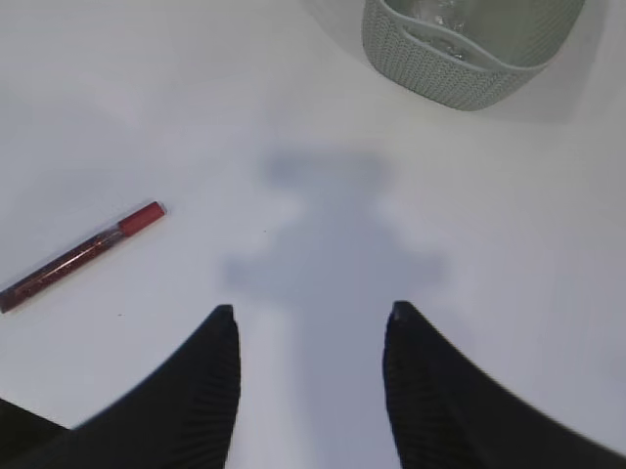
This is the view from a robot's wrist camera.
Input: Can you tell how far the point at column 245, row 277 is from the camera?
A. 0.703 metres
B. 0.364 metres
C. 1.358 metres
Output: B.
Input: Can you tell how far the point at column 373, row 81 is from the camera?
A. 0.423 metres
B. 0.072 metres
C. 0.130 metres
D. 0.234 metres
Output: A.
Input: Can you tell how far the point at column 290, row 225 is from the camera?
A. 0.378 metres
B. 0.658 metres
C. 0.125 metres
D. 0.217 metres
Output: A.
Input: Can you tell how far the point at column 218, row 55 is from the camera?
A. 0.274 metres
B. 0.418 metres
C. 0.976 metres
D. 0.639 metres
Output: B.
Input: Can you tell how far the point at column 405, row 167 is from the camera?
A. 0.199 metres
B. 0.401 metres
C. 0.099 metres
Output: B.
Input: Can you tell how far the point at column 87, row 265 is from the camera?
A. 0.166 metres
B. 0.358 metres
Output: B.
